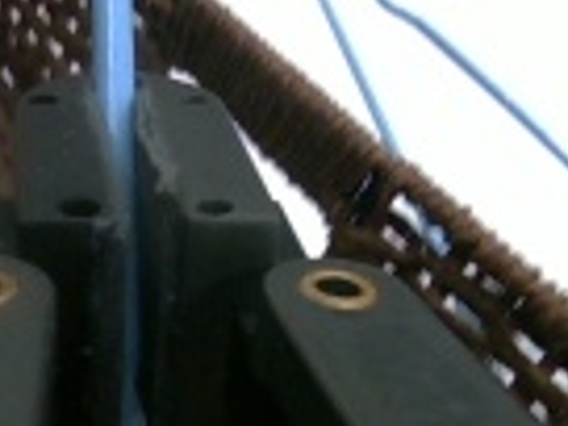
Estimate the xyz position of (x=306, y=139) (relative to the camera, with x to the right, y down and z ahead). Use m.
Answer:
(0.005, -0.020, 0.259)

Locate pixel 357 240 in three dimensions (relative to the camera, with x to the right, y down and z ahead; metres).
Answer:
(0.018, 0.007, 0.258)

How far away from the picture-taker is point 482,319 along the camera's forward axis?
241mm

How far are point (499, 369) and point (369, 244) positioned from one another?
0.04m

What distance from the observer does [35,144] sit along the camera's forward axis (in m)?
0.10

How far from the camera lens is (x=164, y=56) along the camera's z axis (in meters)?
0.29

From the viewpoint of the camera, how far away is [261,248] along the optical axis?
0.290 feet

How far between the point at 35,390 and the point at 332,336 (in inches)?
0.98

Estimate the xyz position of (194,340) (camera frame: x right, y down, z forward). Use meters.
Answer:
(-0.009, 0.012, 0.089)

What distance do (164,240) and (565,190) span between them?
39.1 cm

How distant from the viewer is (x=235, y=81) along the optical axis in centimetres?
27.0

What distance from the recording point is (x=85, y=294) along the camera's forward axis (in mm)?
88

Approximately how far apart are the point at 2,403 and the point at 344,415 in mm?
24

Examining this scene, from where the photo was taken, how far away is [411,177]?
0.24m

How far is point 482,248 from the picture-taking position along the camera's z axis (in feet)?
0.77

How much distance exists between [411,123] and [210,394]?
372mm

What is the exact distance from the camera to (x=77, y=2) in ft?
1.02
